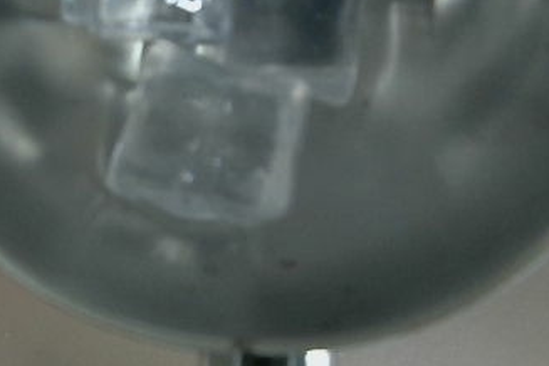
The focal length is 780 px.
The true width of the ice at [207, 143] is 1.2 inches.
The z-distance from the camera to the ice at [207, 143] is 5.2 inches.
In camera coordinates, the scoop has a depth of 5.9 inches.
